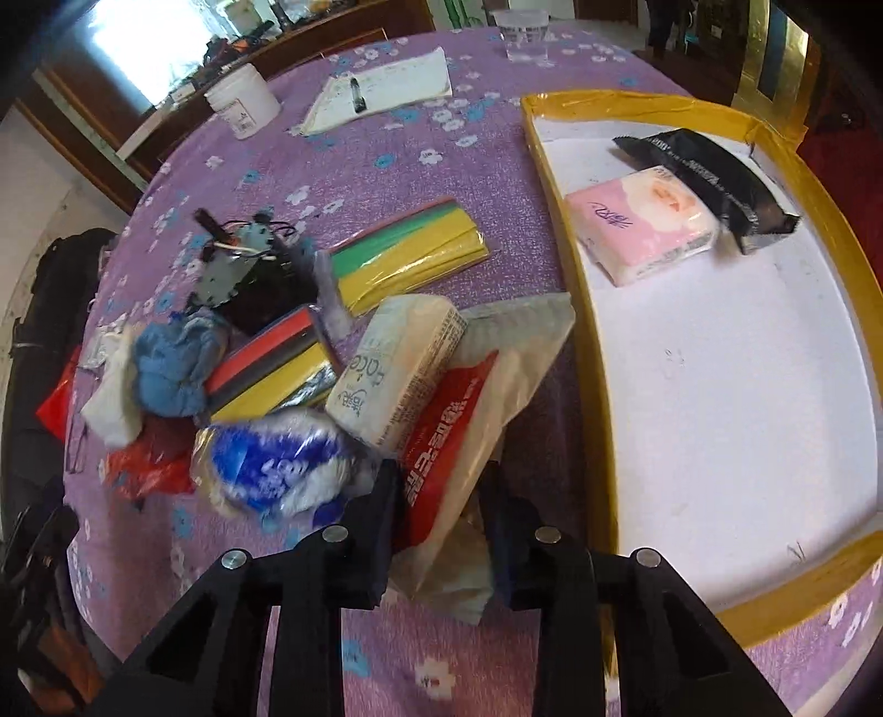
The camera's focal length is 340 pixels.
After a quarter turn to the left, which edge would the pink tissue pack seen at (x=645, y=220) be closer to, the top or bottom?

top

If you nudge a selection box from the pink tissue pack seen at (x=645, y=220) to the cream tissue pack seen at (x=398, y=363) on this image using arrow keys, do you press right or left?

left

